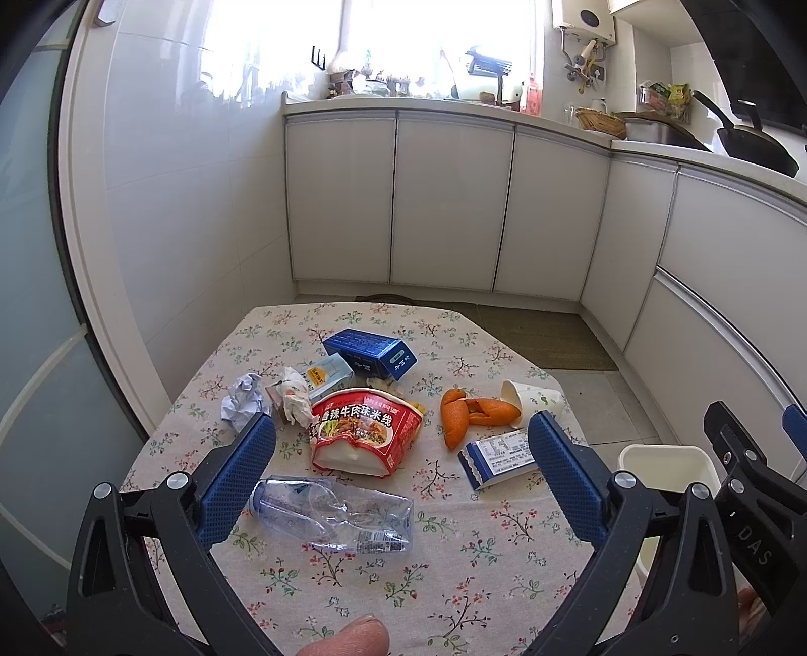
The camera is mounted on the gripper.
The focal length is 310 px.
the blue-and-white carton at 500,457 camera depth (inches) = 13.1
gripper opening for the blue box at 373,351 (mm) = 64
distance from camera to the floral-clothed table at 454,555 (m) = 0.245
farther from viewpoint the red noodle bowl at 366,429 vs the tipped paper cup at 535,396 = tipped paper cup
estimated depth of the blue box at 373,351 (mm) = 424
